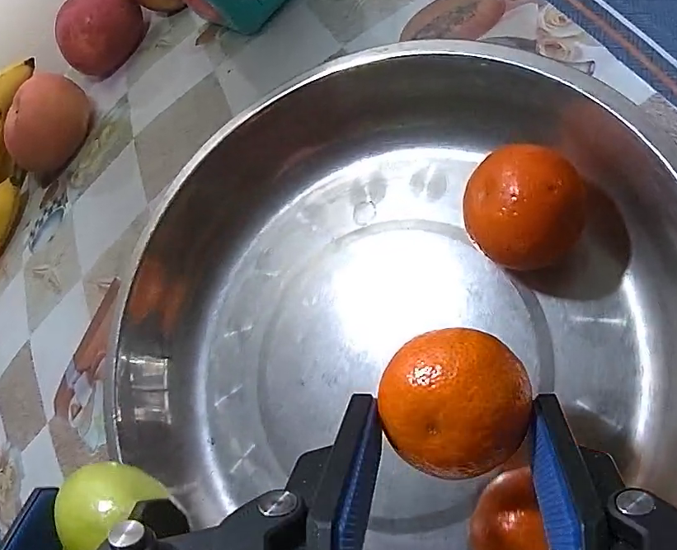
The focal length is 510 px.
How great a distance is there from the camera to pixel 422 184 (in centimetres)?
19.0

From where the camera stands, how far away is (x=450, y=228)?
0.593 ft

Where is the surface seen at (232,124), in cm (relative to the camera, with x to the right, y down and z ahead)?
(-4.6, -6.2, 20.4)

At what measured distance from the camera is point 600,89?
0.14 m

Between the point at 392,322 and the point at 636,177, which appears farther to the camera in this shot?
the point at 392,322

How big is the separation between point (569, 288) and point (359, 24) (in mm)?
171

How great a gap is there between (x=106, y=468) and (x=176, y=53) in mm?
278

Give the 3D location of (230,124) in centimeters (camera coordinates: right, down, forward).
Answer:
(-4.7, -6.2, 20.5)

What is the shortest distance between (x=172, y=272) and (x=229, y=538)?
0.16m

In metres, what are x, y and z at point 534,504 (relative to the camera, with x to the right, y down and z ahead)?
(0.049, 0.061, 0.115)

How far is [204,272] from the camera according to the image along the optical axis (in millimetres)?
218

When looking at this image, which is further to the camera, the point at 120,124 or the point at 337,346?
the point at 120,124

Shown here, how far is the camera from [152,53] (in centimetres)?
33.1

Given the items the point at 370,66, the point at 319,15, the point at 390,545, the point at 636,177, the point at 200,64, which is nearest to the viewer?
the point at 636,177

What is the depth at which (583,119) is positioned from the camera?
143 millimetres

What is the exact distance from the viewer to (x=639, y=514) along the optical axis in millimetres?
64

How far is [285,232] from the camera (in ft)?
0.70

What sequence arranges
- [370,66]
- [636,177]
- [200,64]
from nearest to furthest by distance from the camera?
[636,177] → [370,66] → [200,64]

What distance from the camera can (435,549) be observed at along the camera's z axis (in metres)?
0.15

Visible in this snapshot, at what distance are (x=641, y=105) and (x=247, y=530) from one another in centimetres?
18.5

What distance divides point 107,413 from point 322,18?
222 mm

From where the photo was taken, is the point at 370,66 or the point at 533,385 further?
the point at 370,66

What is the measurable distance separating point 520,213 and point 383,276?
6.5cm
